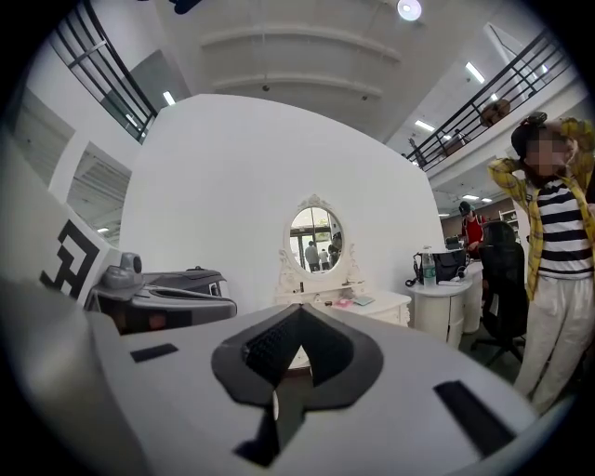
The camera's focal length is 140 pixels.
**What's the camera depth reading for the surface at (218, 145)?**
~1119 mm

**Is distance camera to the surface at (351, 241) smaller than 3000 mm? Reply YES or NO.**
YES

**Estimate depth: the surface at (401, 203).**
~1328 mm

